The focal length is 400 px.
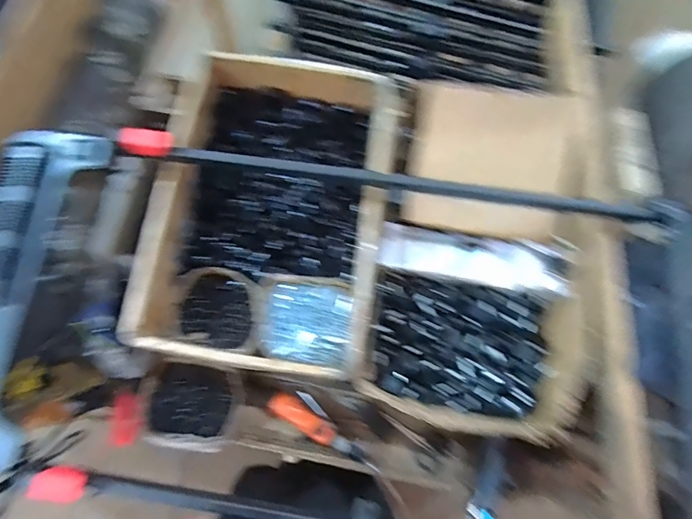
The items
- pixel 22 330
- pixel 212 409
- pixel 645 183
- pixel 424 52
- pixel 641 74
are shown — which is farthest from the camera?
pixel 424 52

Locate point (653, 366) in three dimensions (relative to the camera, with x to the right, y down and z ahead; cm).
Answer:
(41.6, 14.7, 59.6)

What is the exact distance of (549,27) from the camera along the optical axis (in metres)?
0.864

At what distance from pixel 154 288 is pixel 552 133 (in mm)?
701

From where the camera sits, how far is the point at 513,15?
1.319m

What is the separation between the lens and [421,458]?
752 mm

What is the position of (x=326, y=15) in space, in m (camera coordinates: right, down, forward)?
(-0.077, -0.883, 1.452)

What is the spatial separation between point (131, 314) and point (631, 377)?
72.5cm

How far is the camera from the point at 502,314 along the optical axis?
739 mm

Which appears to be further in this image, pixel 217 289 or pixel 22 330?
pixel 217 289

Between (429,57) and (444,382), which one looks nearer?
(444,382)

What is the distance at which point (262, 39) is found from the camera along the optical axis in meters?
1.453

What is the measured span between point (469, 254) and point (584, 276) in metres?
0.175

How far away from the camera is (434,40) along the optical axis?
4.750ft

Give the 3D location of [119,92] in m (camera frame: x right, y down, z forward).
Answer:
(-0.431, -0.316, 0.717)

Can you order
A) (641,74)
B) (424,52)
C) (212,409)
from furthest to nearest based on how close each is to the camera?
(424,52), (641,74), (212,409)

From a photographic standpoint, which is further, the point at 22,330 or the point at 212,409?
the point at 212,409

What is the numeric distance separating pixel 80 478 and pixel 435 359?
55.6 centimetres

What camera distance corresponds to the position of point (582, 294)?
68.6 cm

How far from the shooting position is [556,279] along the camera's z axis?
0.710 meters

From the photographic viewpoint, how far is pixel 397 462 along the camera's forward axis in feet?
2.447

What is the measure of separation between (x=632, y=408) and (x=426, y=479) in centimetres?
33.6

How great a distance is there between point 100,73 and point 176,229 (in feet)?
1.042
